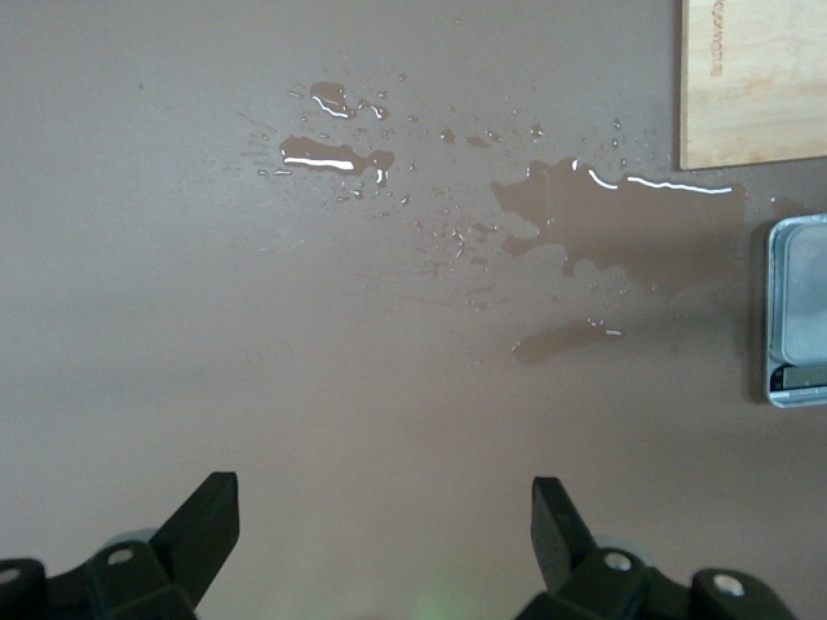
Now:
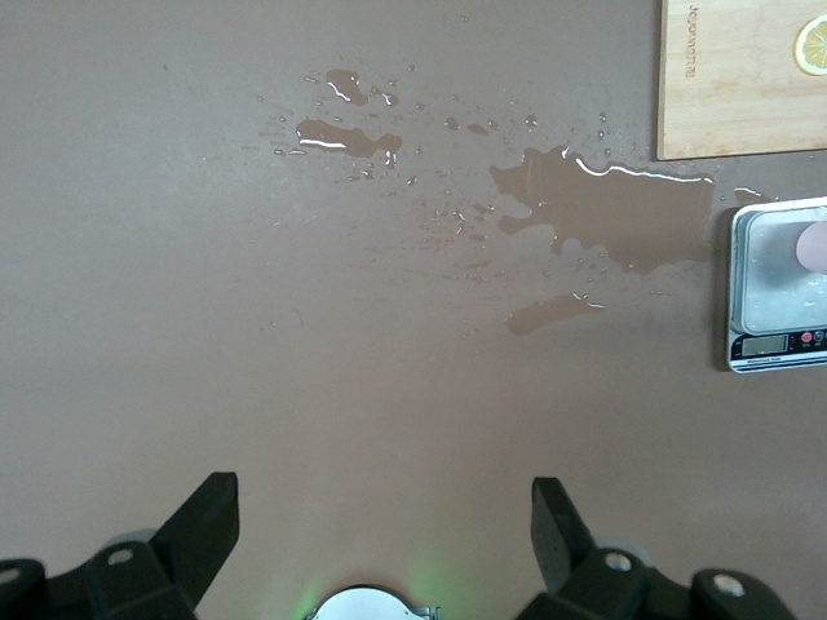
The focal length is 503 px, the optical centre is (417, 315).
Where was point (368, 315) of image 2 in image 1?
[363, 346]
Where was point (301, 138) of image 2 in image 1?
[286, 157]
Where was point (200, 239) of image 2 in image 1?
[183, 267]
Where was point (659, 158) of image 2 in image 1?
[682, 167]
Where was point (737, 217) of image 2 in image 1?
[774, 232]
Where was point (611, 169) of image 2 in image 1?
[628, 181]
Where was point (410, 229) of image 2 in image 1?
[405, 252]
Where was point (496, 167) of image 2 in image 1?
[499, 182]
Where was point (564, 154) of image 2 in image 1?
[574, 166]
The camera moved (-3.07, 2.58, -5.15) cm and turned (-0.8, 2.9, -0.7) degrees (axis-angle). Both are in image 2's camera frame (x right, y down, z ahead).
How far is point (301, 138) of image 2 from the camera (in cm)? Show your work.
Match in image 1: (286, 157)
Lens distortion: small
Without the rotation = (286, 157) rotated by (0.8, -2.9, 0.7) degrees = (260, 145)
Parallax in x = 260 - 301 = -41 px
Pixels from centre = 260 - 417 = -157 px
Depth = (focal length × move right - pixels from centre × move ahead) / parallax = (503 × (-3.07) - (-157) × (-5.15)) / (-41) = (-1544.21 - 808.55) / (-41) = -2352.76 / (-41) = 57.4 cm
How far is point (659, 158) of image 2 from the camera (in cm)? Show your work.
Match in image 1: (682, 167)
Lens distortion: small
Without the rotation = (682, 167) rotated by (0.8, -2.9, 0.7) degrees = (653, 166)
Parallax in y = 166 - 158 = 8 px, too small to triangulate
Depth by eye ≈ 56.9 cm
